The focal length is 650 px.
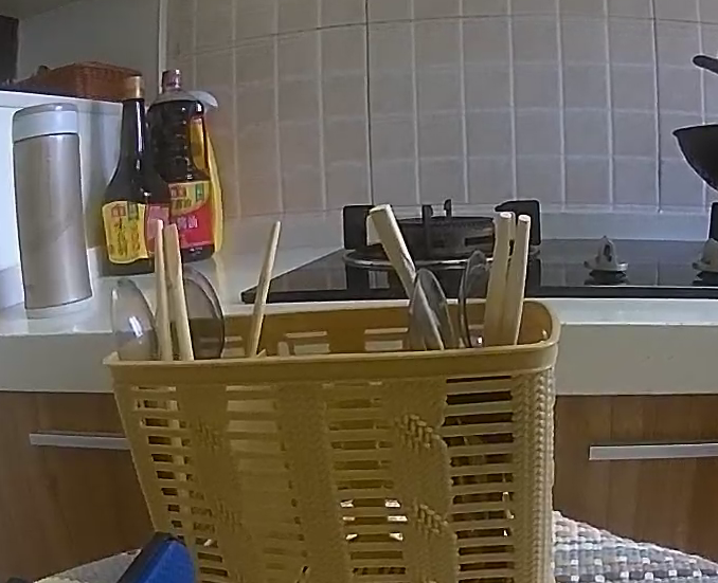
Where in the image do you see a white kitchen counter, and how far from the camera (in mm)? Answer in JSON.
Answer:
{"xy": [677, 341], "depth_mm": 387}

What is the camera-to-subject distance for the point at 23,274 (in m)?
0.581

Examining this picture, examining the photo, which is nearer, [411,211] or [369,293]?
[369,293]

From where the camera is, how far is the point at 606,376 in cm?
40.2

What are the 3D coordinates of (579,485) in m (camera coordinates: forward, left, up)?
(0.432, -0.156, -0.138)

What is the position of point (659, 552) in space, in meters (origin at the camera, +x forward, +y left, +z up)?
(0.299, -0.157, -0.138)

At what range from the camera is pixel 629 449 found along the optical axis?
0.414 metres

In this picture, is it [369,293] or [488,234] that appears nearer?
[369,293]

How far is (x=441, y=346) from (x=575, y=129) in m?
0.784

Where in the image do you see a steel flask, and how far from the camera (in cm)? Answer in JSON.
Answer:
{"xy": [52, 208], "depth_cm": 57.1}

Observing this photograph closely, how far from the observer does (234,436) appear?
0.249m

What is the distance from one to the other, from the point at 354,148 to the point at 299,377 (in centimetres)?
82.5

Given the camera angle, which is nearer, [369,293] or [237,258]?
[369,293]

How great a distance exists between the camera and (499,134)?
96.5 centimetres

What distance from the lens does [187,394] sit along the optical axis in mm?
250

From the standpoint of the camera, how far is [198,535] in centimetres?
27.0

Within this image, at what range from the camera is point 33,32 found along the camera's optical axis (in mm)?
1088

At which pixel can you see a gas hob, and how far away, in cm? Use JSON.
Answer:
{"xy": [624, 283], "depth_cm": 50.0}

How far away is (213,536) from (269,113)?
0.873 metres

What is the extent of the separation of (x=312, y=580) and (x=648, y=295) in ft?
1.141
